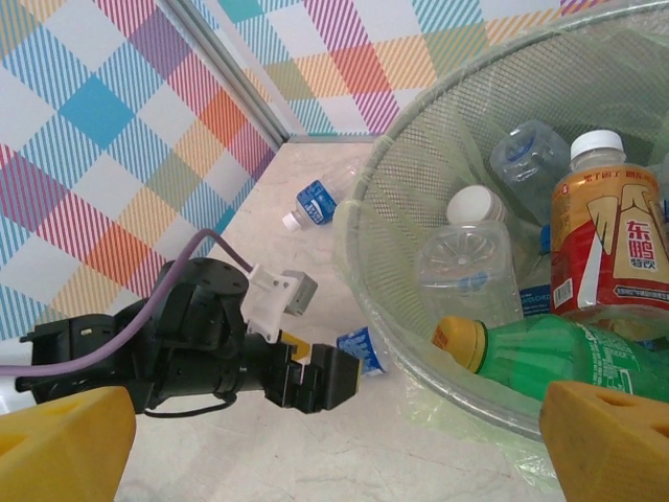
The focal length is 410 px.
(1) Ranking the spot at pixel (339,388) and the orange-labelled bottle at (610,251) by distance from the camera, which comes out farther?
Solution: The spot at pixel (339,388).
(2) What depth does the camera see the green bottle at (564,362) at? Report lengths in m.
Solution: 0.197 metres.
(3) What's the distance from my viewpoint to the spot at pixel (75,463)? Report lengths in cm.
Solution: 7.4 centimetres.
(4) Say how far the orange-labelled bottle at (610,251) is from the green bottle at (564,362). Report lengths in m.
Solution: 0.071 metres.
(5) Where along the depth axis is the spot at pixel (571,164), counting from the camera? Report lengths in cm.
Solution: 28.3 centimetres.
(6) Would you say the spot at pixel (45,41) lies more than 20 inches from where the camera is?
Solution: Yes.
